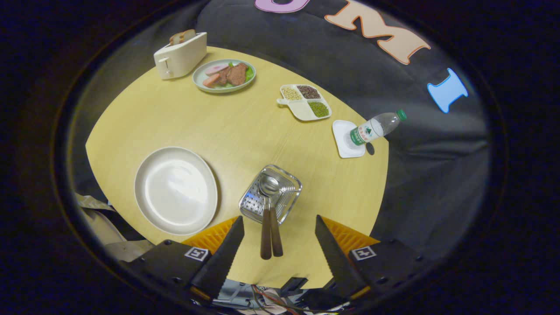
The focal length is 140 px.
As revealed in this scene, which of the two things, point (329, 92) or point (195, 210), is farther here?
point (329, 92)

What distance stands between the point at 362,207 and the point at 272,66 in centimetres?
69.3

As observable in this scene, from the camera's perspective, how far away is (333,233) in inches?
3.93

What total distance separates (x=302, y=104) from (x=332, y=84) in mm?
229

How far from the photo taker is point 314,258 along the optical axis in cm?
31.4

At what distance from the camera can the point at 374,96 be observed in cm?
41.8

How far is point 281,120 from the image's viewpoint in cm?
38.6

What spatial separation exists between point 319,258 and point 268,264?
0.498 ft

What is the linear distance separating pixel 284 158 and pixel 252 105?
19.5cm

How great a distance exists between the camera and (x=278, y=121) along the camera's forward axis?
1.253ft

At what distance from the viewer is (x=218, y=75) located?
0.326 m

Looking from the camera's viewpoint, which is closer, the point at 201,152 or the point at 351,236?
the point at 351,236

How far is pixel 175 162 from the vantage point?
259 millimetres

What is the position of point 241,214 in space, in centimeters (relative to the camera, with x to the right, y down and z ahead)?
(-9.0, 13.0, 29.0)

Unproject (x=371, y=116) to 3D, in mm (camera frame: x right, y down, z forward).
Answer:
(386, -235, 506)

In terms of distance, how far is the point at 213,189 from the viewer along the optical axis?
0.874ft

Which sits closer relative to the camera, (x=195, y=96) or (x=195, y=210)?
(x=195, y=210)

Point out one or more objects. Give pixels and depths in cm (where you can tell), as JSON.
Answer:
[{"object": "wire cutlery holder", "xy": [271, 193]}, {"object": "white plate", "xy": [175, 190], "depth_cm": 24.9}, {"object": "water bottle", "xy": [373, 128]}, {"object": "white coaster", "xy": [346, 139], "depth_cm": 40.9}, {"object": "white toaster", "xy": [180, 56]}, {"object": "spoon", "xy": [274, 218]}]
